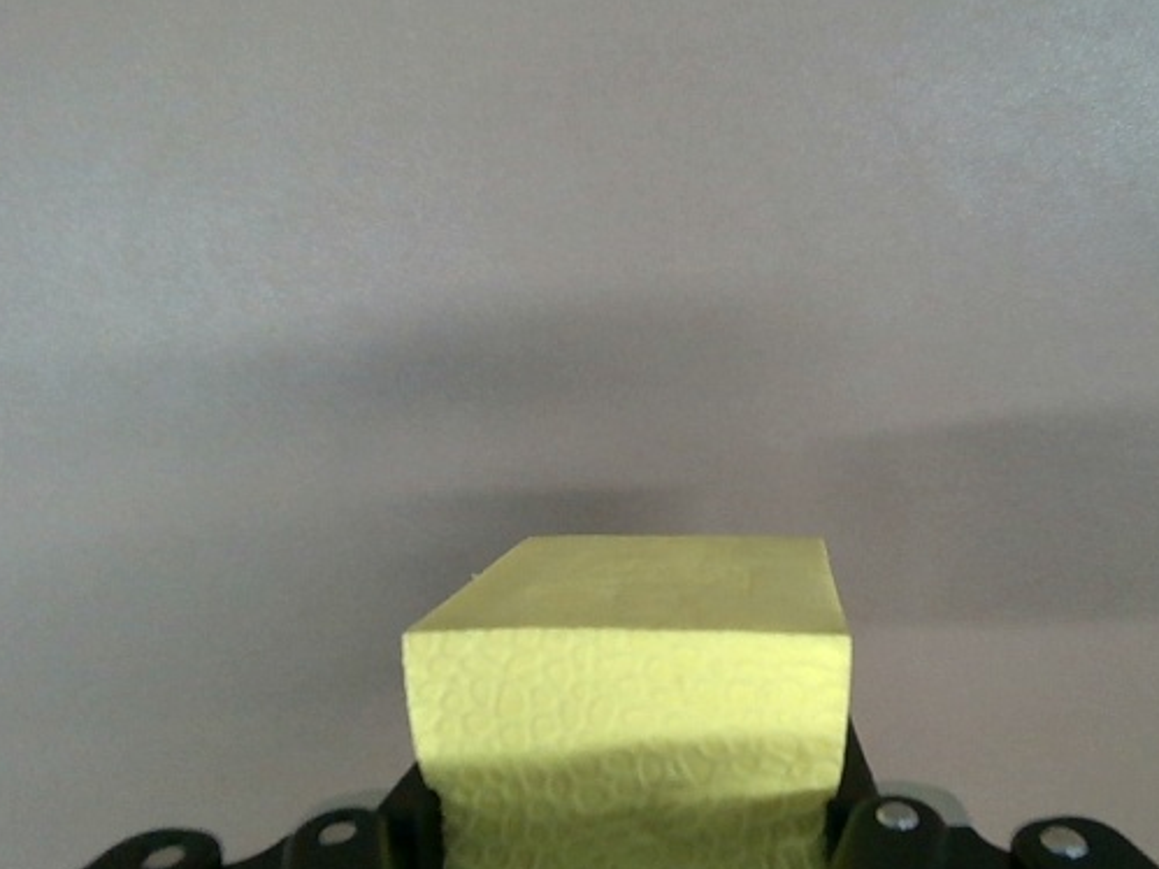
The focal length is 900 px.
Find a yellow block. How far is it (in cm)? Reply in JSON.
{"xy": [630, 702], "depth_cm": 12.1}
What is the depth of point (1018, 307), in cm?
26.5
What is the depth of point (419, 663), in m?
0.122
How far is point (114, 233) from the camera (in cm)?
29.2
